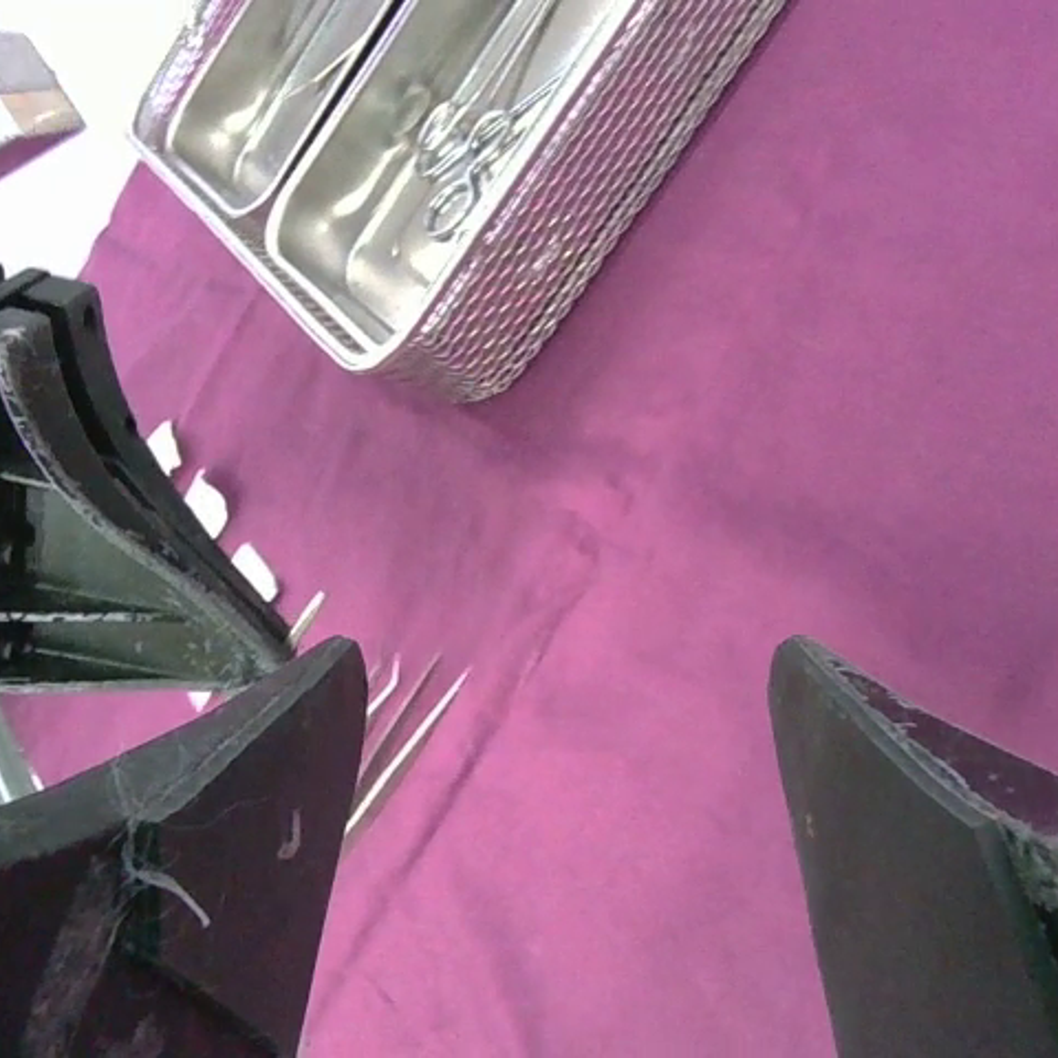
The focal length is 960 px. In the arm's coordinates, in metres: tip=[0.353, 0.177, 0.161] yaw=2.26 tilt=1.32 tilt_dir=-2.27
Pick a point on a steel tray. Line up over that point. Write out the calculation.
Steel tray: at (576, 221)
Spot straight below the gripper: (886, 774)
Offset right in the image ≈ -0.080 m
Offset up in the image ≈ 0.207 m
Image right, in the arm's axes = (cos(yaw), sin(yaw)) = (cos(2.26), sin(2.26)) = (-0.636, 0.772)
Image up, in the arm's axes = (-sin(yaw), cos(yaw)) = (-0.772, -0.636)
Move = offset right · image right + offset up · image up = -0.080 · (-0.636, 0.772) + 0.207 · (-0.772, -0.636) = (-0.109, -0.193) m
Goal = tip + move = (0.353, 0.177) + (-0.109, -0.193) = (0.244, -0.016) m
Length of the move = √((-0.109)² + (-0.193)²) = 0.222 m
Already lined up (within 0.02 m)? 0.222 ≥ 0.02, so no
